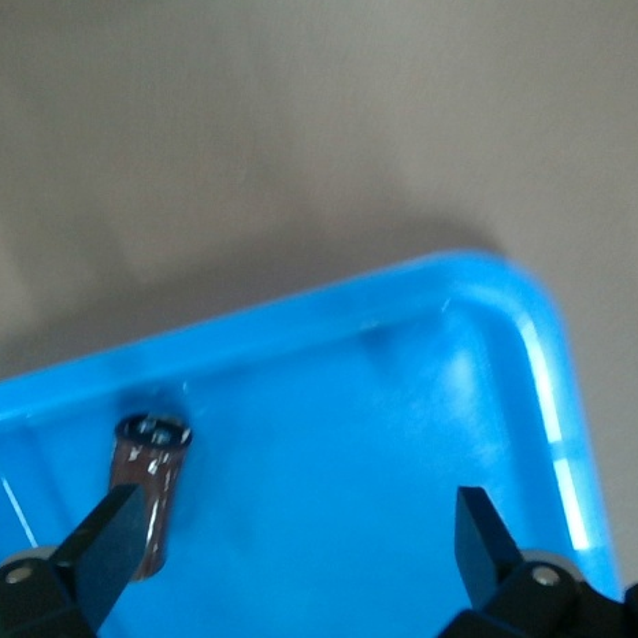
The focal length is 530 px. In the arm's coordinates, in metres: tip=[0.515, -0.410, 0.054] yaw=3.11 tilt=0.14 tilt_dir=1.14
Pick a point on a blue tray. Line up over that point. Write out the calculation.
Blue tray: at (342, 405)
Going straight down, the gripper lands at: (315, 436)
Error right in the picture ≈ 0.012 m
Error up in the picture ≈ 0.014 m
Picture right, in the arm's axes = (cos(yaw), sin(yaw)) = (cos(3.11), sin(3.11)) = (-1.000, 0.032)
Picture up, in the arm's axes = (-sin(yaw), cos(yaw)) = (-0.032, -1.000)
Move = error right × picture right + error up × picture up = 0.012 × (-1.000, 0.032) + 0.014 × (-0.032, -1.000) = (-0.012, -0.014) m
Target = tip + move = (0.515, -0.410) + (-0.012, -0.014) = (0.503, -0.424) m
Distance to move = √((-0.012)² + (-0.014)²) = 0.018 m
Lined up before the move (within 0.02 m)? 0.018 < 0.02, so yes
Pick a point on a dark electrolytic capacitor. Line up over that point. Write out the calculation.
Dark electrolytic capacitor: at (151, 440)
Going straight down, the gripper lands at: (315, 436)
Error right in the picture ≈ -0.062 m
Error up in the picture ≈ 0.006 m
Picture right, in the arm's axes = (cos(yaw), sin(yaw)) = (cos(3.11), sin(3.11)) = (-1.000, 0.032)
Picture up, in the arm's axes = (-sin(yaw), cos(yaw)) = (-0.032, -1.000)
Move = error right × picture right + error up × picture up = -0.062 × (-1.000, 0.032) + 0.006 × (-0.032, -1.000) = (0.062, -0.008) m
Target = tip + move = (0.515, -0.410) + (0.062, -0.008) = (0.577, -0.418) m
Distance to move = √(0.062² + (-0.008)²) = 0.063 m
Lined up before the move (within 0.02 m)? 0.063 ≥ 0.02, so no
